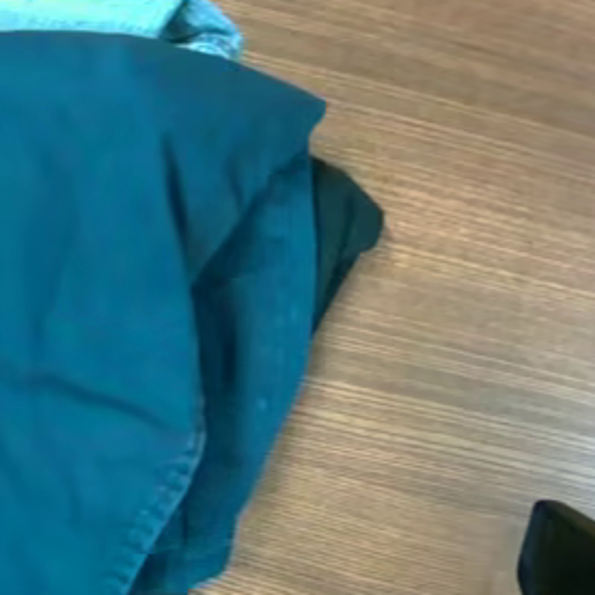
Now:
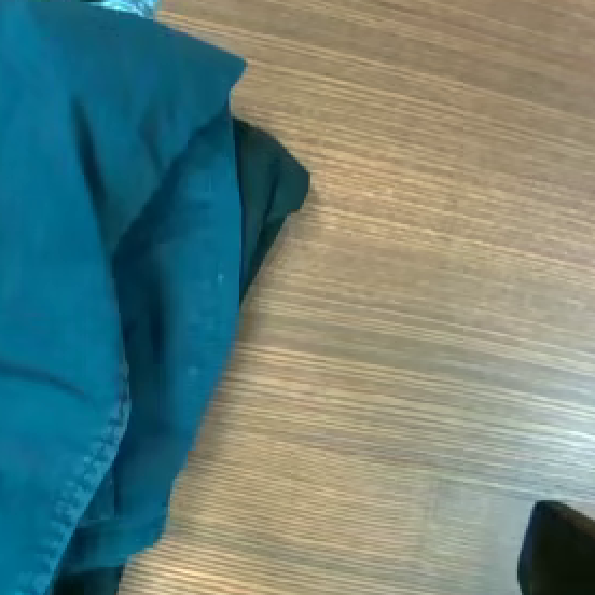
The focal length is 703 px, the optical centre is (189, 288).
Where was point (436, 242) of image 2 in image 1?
[510, 283]
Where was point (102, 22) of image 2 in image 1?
[192, 65]
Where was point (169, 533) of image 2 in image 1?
[232, 565]
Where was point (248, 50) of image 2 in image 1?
[325, 88]
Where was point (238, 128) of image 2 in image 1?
[315, 166]
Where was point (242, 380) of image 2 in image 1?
[309, 414]
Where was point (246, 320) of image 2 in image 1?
[316, 354]
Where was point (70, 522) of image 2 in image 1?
[141, 549]
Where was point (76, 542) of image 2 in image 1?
[146, 569]
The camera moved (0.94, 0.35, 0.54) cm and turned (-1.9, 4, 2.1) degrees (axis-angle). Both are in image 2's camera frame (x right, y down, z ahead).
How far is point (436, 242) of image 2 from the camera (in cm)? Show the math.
Match in image 1: (510, 283)
Lens distortion: small
Corrected for the turn = (510, 283) rotated by (1.9, -4, -2.1) degrees = (452, 250)
Parallax in x = 452 - 436 = 16 px
Pixels from centre = 452 - 189 = 263 px
Depth = (focal length × move right - pixels from centre × move ahead) / parallax = (703 × 0.94 - 263 × 0.54) / 16 = (660.82 - 142.02) / 16 = 518.8 / 16 = 32.4 cm
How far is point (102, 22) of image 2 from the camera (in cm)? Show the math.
Match in image 1: (192, 65)
Lens distortion: small
Corrected for the turn = (192, 65) rotated by (1.9, -4, -2.1) degrees = (134, 39)
Parallax in x = 134 - 102 = 32 px
Pixels from centre = 134 - 189 = -55 px
Depth = (focal length × move right - pixels from centre × move ahead) / parallax = (703 × 0.94 - (-55) × 0.54) / 32 = (660.82 - (-29.7)) / 32 = 690.52 / 32 = 21.6 cm
